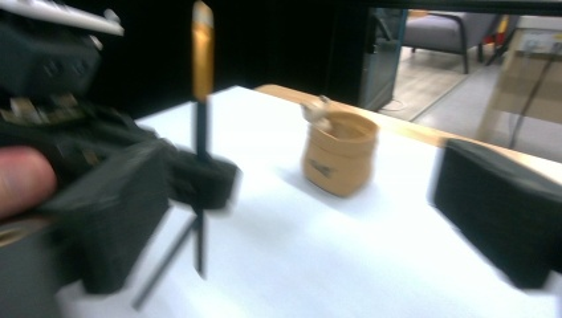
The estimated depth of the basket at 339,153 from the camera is 0.302m.
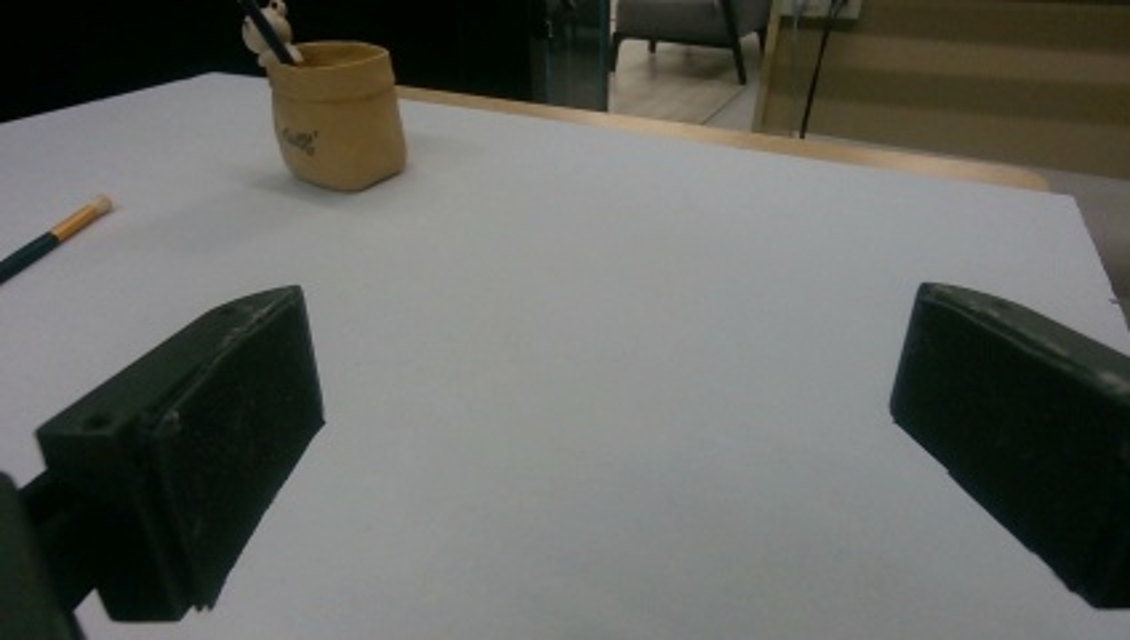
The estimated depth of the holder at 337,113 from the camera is 0.344m.
